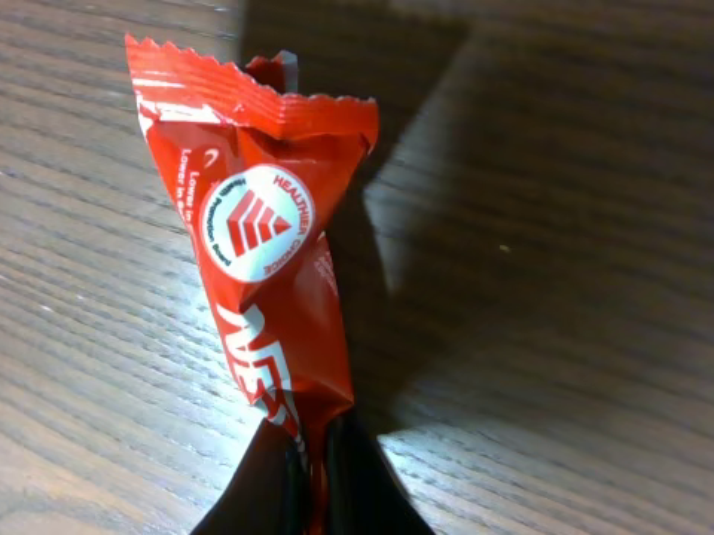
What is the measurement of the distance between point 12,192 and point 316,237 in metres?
0.073

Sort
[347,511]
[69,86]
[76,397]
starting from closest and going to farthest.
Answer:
[347,511] → [69,86] → [76,397]

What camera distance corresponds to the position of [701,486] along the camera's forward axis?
0.087 metres

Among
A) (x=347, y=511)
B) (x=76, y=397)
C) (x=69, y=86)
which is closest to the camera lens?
(x=347, y=511)

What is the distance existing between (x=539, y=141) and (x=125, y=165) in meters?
0.071

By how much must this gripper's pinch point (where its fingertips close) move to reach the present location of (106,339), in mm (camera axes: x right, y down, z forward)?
(-47, -18, 10)

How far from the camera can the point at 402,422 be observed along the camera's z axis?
0.095m

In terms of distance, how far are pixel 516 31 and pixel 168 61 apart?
0.047 m

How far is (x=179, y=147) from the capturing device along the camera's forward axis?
0.211 ft

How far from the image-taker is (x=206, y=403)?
0.344ft

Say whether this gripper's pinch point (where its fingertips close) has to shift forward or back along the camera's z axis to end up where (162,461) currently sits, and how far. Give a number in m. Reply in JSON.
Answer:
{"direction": "forward", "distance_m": 0.021}

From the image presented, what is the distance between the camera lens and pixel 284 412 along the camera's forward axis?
0.245 ft

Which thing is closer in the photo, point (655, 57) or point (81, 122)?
point (655, 57)

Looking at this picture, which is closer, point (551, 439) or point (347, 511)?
point (347, 511)

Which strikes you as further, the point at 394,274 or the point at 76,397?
the point at 76,397

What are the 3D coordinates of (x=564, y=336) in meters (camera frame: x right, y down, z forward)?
(0.033, 0.011, 0.082)

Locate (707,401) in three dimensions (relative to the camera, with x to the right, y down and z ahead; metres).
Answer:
(0.054, 0.021, 0.081)

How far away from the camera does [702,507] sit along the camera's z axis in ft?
0.289

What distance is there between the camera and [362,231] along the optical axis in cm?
8.2

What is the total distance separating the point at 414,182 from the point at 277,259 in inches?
1.01

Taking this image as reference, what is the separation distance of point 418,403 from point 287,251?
43mm

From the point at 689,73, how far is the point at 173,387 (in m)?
0.106

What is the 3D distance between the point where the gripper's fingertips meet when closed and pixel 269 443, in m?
0.023

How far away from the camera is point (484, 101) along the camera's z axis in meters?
0.071

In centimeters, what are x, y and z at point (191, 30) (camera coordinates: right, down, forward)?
(-2.7, -3.9, 7.6)

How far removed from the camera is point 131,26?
7.7cm

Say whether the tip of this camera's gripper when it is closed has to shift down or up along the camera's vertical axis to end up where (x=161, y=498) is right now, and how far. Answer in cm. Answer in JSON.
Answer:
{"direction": "down", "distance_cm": 2.6}
